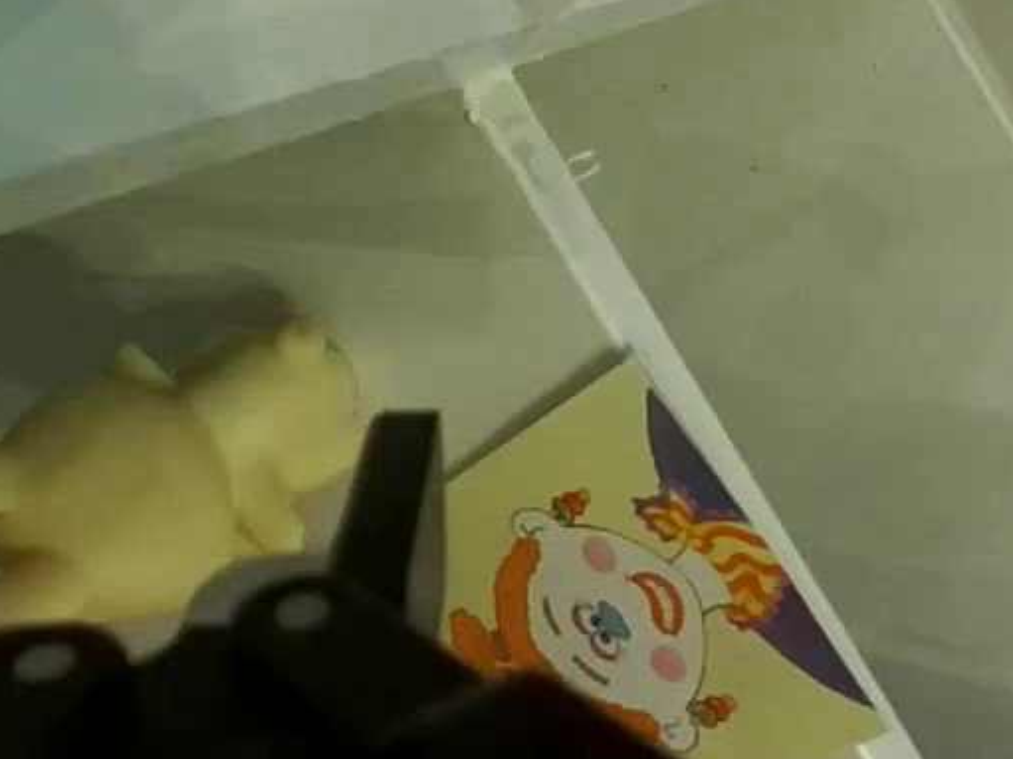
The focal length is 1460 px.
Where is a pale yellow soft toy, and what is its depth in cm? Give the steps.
Pixel: (139, 484)
Edges: (45, 399), (136, 616)
Apparent size = √((136 - 45)² + (616 - 399)²) = 235 px
Actual size ≈ 5.5 cm
Depth = focal length · actual size / apparent size = 1460 · 5.5 / 235 = 34.2 cm
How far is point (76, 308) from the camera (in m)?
0.43
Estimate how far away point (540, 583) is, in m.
0.37
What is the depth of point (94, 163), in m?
0.23
